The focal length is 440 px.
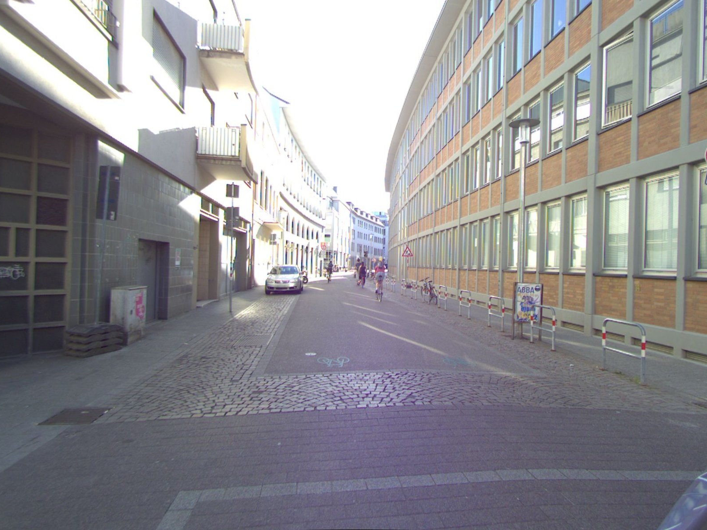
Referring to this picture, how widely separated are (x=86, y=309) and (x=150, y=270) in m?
3.49

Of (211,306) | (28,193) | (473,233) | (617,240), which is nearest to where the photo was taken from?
(28,193)

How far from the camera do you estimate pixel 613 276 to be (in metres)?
9.68

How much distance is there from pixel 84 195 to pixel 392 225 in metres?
46.9

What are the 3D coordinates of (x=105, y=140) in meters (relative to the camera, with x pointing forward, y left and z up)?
(7.80, 4.38, 2.11)

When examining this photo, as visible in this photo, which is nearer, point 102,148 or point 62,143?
point 62,143

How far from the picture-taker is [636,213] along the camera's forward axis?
29.5 feet

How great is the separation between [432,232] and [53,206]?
2182cm

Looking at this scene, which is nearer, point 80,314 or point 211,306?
point 80,314

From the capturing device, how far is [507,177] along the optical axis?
15.2 metres

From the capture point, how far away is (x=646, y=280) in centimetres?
872

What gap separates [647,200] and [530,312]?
321 centimetres

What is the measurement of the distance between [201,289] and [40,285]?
9.71 meters

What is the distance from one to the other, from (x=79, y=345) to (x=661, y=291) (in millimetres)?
10334

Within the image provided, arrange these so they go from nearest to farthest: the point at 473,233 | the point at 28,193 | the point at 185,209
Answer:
the point at 28,193
the point at 185,209
the point at 473,233

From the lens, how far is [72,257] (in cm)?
735

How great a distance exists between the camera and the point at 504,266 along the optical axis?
15.3 m

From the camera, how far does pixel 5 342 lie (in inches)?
265

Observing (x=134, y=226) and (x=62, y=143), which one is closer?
(x=62, y=143)

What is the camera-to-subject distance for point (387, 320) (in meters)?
11.5

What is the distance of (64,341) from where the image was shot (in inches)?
288

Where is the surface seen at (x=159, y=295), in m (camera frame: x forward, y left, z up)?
(11.25, 4.94, -0.74)

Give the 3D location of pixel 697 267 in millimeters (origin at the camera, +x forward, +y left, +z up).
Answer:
(7701, -6104, -49)
